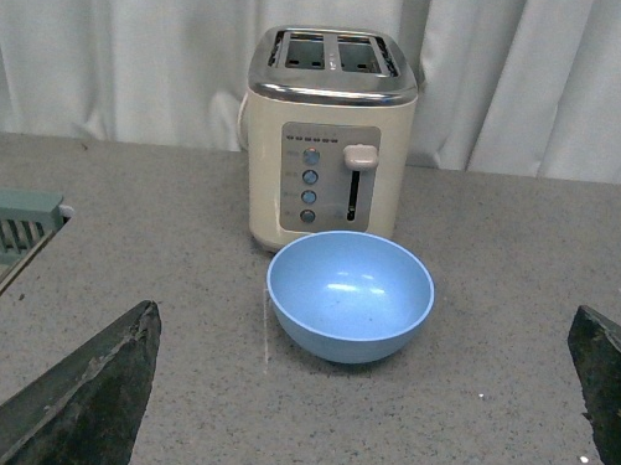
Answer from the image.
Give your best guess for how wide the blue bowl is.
5.2 inches
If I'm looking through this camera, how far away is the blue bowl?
18.1 inches
